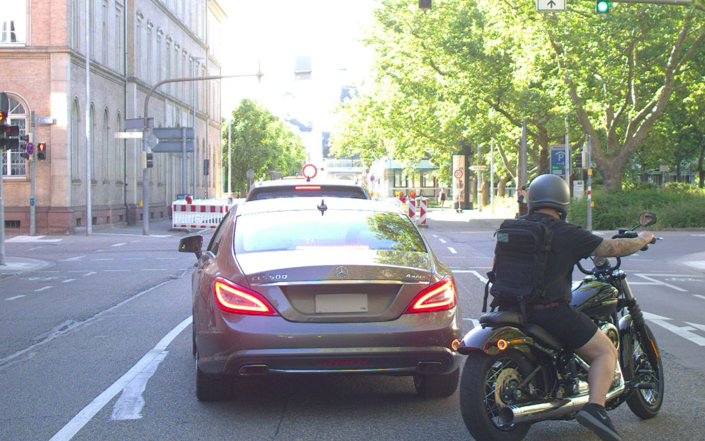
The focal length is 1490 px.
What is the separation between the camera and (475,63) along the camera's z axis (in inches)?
2765

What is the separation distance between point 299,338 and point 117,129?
47567 mm

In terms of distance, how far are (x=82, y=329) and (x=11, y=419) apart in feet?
21.3

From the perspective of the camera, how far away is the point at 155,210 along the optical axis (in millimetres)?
62603

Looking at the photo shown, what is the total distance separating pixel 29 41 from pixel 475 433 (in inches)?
1893

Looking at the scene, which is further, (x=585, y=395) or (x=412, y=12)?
(x=412, y=12)

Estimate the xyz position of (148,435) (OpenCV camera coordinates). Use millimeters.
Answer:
(-1259, 1322, 9258)

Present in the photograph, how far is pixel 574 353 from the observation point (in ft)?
29.0

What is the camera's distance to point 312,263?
32.1 feet

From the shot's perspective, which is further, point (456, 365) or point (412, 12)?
point (412, 12)

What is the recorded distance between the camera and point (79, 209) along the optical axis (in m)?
48.3

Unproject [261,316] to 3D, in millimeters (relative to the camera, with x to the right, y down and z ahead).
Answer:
(-589, 614, 9674)

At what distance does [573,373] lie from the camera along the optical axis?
344 inches

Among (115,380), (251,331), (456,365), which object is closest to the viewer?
(456,365)

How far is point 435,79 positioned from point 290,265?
6788 centimetres

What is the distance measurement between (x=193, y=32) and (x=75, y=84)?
93.2 feet

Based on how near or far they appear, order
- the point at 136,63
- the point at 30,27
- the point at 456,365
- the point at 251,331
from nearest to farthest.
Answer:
the point at 456,365, the point at 251,331, the point at 30,27, the point at 136,63

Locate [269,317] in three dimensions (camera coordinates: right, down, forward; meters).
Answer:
(-0.53, 0.62, 9.67)

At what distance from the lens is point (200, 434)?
9.26 m

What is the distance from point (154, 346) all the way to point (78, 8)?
35310 mm

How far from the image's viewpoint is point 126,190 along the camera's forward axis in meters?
57.5

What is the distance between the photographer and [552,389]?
347 inches

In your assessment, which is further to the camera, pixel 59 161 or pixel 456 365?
pixel 59 161
